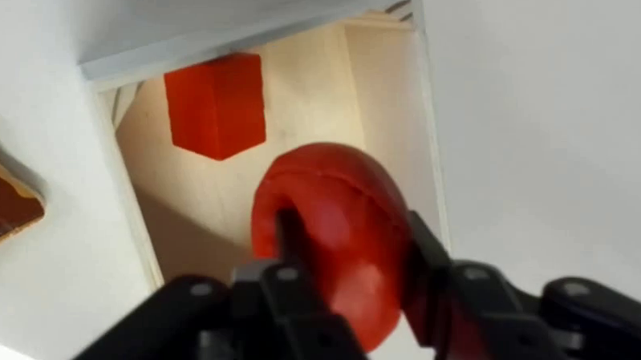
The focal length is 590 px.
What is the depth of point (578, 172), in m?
0.371
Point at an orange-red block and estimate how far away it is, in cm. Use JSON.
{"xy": [213, 89], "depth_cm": 24.1}
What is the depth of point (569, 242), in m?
0.387
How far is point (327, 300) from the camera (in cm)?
14.4
